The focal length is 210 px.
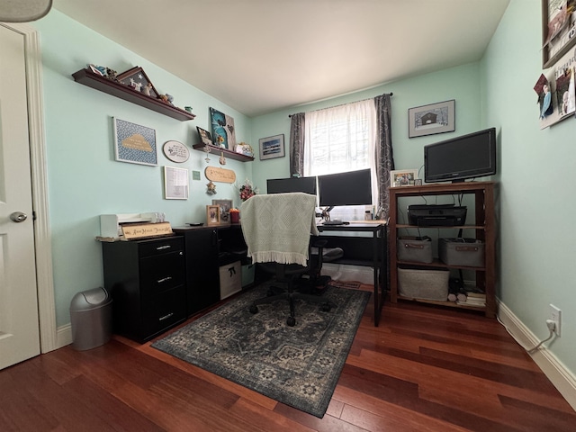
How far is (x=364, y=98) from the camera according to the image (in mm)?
2545

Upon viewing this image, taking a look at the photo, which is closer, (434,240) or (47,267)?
(47,267)

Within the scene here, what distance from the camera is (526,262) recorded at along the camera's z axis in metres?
1.36

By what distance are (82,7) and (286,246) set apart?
2146 mm

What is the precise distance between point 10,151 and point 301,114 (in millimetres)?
2600

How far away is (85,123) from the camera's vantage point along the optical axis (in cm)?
158

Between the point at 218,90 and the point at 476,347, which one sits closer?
the point at 476,347

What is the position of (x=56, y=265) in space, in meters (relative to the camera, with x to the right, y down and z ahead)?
(-1.58, 0.34, 1.46)

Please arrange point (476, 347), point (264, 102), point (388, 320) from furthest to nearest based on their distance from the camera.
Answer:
point (264, 102), point (388, 320), point (476, 347)

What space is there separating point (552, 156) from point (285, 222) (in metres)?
1.51

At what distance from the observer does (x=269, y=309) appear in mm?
1956

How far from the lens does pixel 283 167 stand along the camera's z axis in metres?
3.04

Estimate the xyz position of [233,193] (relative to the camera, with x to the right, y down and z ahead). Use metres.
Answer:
(-0.76, -0.32, 2.98)

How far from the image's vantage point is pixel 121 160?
1761 millimetres

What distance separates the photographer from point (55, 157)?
1443 millimetres

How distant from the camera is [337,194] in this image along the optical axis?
7.50ft

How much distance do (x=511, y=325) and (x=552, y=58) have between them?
1616 mm

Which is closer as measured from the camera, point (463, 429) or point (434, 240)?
point (463, 429)

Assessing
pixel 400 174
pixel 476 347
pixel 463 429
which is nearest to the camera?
pixel 463 429

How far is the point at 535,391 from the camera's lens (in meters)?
1.00

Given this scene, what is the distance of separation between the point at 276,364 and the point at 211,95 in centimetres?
285

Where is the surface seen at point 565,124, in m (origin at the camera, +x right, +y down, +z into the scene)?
(1.31, -0.43, 1.00)

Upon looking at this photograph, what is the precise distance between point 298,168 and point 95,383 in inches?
100
